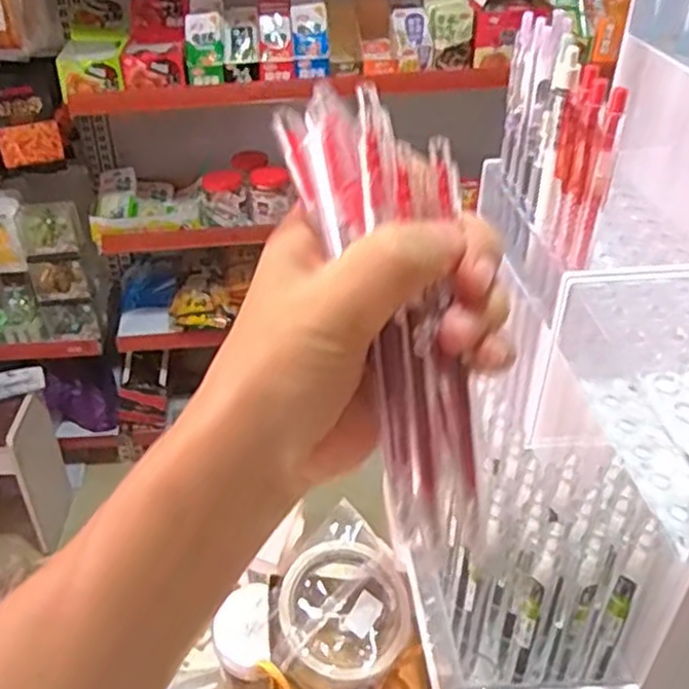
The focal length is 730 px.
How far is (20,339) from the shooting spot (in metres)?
1.624

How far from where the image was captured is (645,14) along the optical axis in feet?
1.453

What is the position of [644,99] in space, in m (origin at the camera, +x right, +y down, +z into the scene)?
(0.176, -0.147, 0.443)

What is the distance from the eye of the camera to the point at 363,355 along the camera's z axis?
231 mm

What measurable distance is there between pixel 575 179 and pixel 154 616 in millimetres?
285

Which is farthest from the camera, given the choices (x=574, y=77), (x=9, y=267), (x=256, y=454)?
(x=9, y=267)

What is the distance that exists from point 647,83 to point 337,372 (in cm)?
32.1

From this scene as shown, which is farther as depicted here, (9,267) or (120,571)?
(9,267)

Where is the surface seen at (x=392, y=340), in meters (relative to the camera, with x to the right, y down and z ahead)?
(0.014, -0.002, 0.239)

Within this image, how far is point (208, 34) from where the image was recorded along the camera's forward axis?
1.349 m

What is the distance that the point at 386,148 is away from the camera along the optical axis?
23.2cm

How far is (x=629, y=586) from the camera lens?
319 millimetres

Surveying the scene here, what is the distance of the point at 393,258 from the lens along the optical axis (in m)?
0.217

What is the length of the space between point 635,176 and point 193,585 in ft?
1.177

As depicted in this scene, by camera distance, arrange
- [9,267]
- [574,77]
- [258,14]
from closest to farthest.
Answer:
[574,77] → [258,14] → [9,267]

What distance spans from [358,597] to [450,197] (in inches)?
16.14

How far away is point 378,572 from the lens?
56.0 cm

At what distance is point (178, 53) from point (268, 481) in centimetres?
128.9

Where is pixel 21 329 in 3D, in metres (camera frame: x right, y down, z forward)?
(-0.753, -0.037, 1.620)

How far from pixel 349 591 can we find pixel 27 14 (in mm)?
1236

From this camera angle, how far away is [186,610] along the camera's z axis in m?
0.265

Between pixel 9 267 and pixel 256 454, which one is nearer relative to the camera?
pixel 256 454
